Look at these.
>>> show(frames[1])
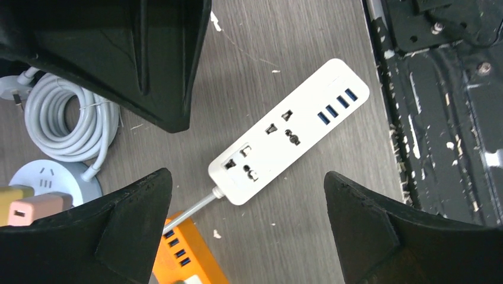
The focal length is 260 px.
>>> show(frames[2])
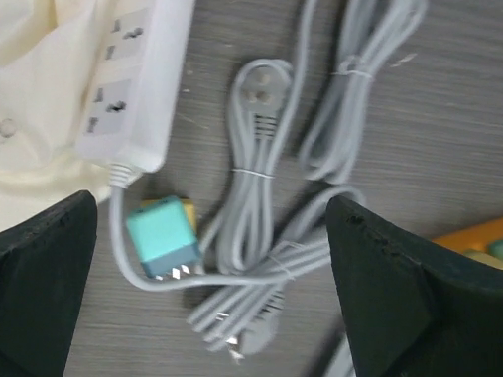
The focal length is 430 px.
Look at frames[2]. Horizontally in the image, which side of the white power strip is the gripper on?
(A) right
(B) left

A

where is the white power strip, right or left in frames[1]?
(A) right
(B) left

A

